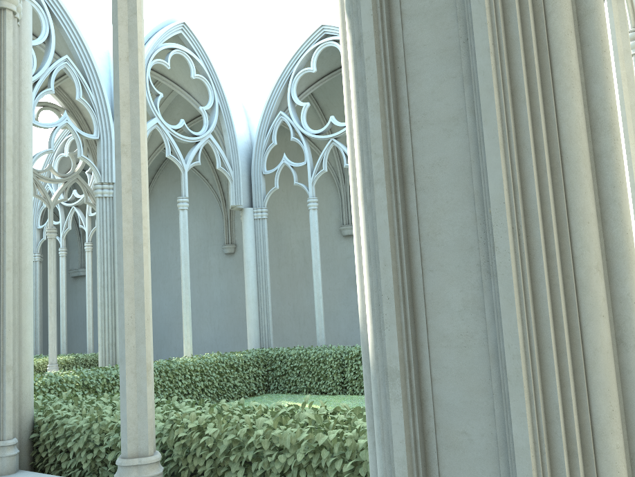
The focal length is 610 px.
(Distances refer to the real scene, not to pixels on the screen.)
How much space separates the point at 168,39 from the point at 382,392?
497 inches

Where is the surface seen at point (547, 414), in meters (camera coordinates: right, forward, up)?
(0.70, 1.86, -0.53)

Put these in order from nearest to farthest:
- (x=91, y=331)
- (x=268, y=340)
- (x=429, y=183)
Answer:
(x=429, y=183) < (x=268, y=340) < (x=91, y=331)

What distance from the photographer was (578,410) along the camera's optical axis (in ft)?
6.24

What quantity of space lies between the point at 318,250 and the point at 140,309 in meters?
9.74

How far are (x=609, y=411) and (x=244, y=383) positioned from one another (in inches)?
399

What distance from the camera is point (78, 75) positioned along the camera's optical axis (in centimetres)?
1059

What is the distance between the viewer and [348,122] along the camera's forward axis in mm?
2618

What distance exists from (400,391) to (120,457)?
6.23 ft

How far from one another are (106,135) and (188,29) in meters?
3.42

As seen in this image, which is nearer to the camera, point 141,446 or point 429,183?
point 429,183

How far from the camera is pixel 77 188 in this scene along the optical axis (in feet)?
78.3

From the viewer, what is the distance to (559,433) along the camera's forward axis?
1.84m

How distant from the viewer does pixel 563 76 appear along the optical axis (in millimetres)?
2026

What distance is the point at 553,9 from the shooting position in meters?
2.06

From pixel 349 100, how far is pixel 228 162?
11109 millimetres

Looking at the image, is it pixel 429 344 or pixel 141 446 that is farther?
pixel 141 446

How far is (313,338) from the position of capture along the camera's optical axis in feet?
59.0

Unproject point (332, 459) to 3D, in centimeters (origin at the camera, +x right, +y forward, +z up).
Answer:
(7, 294, -106)

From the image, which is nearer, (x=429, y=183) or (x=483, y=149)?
(x=483, y=149)

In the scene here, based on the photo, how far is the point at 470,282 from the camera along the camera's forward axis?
6.68ft

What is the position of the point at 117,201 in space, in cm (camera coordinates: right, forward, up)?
(-112, 342, 20)

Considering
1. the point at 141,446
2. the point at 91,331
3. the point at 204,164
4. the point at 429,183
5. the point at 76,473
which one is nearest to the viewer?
the point at 429,183
